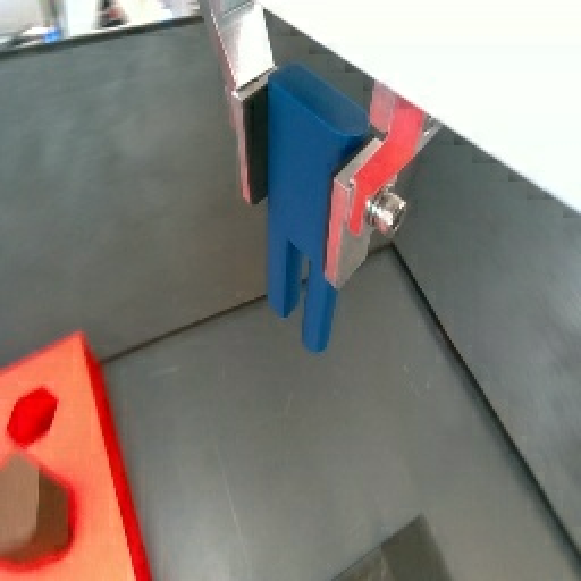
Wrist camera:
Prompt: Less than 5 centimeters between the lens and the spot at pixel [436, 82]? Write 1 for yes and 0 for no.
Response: 0

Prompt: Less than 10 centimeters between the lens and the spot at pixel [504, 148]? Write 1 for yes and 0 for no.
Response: 1

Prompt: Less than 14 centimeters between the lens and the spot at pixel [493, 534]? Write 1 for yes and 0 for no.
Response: 0

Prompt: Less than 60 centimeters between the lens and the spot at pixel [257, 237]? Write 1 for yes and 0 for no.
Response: 1

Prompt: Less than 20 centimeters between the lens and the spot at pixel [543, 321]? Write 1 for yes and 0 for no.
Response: 0

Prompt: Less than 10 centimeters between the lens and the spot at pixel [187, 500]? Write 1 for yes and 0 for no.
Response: 0

